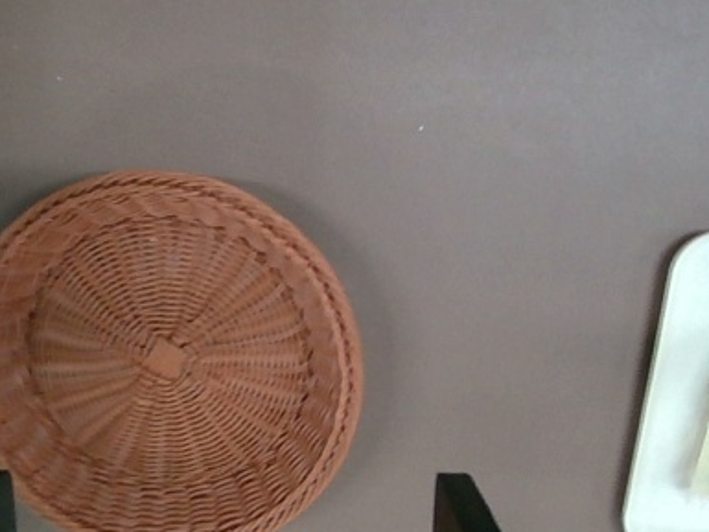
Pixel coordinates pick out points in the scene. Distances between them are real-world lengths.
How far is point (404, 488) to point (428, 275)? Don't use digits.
seven inches
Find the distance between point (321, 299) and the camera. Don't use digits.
nineteen inches
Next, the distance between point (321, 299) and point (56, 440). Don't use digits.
ten inches
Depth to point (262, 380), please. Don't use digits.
twenty-one inches
